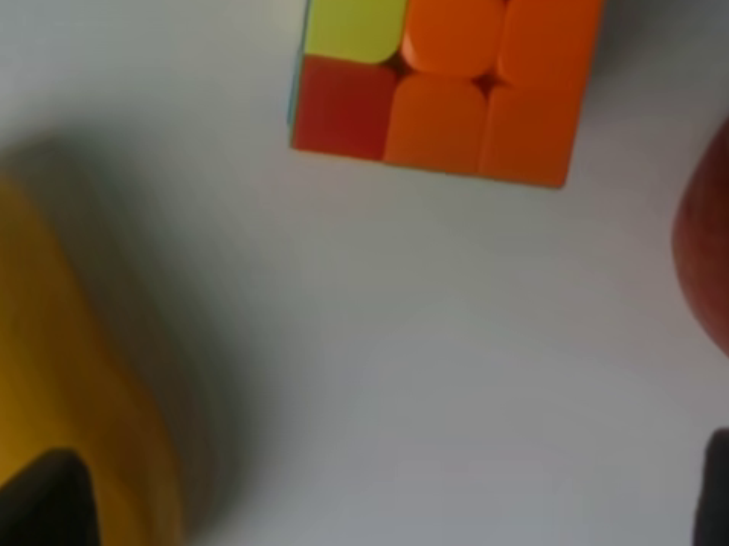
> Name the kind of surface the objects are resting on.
A plain, pale grey-white surface
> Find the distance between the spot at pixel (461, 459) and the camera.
261mm
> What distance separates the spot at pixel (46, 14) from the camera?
227mm
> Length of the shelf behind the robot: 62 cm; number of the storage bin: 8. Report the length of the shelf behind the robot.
The shelf behind the robot is 62 cm long.
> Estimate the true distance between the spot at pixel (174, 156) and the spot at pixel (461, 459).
114mm
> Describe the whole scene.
A colourful puzzle cube, with orange, red and yellow-green squares showing, is cut off by the top edge. A smooth yellow object lies at the left and a rounded dark red object is partly visible at the right. Dark gripper tips show in the lower corners.
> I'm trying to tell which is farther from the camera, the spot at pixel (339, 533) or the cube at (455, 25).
the spot at pixel (339, 533)
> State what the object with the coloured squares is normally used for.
It is a twisting puzzle that is solved by turning its sides until the colours match.
